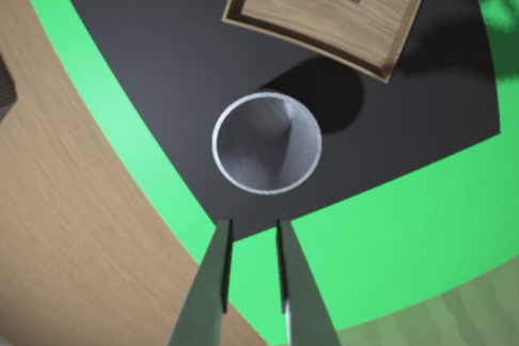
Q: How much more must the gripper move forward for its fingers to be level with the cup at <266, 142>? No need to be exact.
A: About 0.18 m
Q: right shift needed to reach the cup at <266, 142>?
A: Yes
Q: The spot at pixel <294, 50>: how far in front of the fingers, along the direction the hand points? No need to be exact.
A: About 0.19 m
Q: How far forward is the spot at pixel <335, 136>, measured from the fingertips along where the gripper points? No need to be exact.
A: About 0.19 m
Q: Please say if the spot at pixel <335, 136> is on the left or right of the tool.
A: Right
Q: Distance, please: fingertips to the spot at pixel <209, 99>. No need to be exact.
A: About 0.20 m
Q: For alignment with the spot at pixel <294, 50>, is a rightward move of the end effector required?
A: Yes
